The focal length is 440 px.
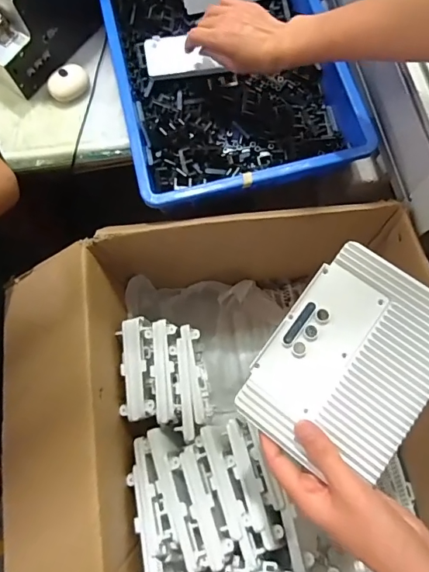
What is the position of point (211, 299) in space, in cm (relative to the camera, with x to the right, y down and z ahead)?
(-0.6, 2.2, 78.1)

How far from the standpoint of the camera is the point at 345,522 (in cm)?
35.0

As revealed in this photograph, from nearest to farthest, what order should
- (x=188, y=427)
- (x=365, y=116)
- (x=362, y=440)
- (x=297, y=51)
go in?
(x=362, y=440) < (x=297, y=51) < (x=365, y=116) < (x=188, y=427)

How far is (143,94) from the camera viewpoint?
0.590 m

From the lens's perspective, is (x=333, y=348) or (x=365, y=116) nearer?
(x=333, y=348)

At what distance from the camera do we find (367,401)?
15.23 inches

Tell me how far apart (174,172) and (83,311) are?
0.204m

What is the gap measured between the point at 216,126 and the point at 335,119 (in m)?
0.163

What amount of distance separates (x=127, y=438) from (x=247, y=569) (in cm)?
20.1

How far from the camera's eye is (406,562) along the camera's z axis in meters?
0.330

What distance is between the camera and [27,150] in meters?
0.607

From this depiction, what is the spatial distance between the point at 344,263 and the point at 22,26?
1.647 ft

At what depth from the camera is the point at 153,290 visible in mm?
773

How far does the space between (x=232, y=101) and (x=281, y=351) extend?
37.5 cm

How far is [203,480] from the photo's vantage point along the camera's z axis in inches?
21.98

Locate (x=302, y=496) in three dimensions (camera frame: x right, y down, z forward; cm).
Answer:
(7.0, 16.5, 36.7)

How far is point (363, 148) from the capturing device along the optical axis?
1.679ft

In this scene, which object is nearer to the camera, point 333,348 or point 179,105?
point 333,348

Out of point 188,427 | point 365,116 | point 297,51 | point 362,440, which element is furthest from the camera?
point 188,427

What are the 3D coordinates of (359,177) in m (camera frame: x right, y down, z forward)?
(0.199, -0.151, 0.599)

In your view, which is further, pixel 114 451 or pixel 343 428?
pixel 114 451

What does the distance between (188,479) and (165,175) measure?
0.373 metres

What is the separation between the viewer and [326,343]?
40.0cm
